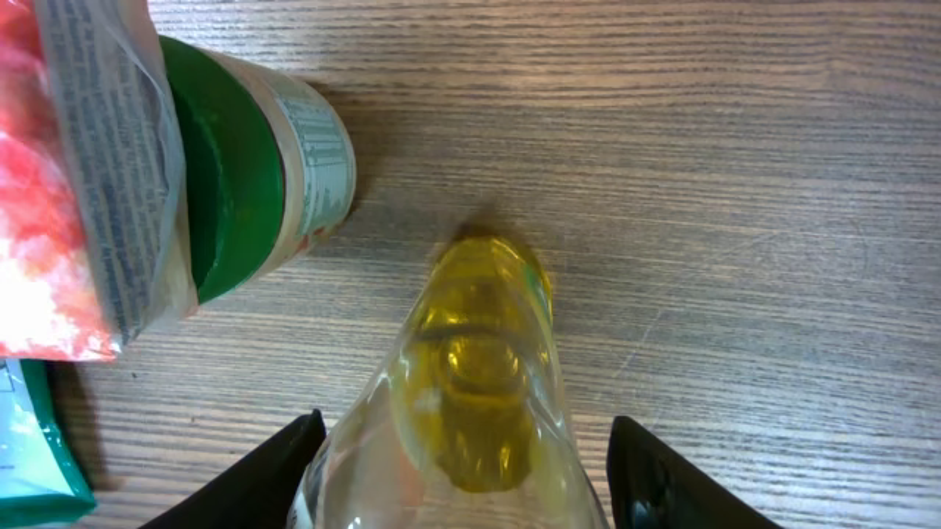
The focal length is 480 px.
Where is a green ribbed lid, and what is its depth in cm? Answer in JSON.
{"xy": [233, 155], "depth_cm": 9.8}
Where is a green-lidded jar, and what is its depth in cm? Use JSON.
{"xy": [266, 138], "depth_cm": 11.2}
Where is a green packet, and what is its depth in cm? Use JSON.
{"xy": [44, 487], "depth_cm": 22.3}
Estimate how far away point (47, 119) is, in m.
0.072
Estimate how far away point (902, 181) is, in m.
0.157
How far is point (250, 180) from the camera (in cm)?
10.4
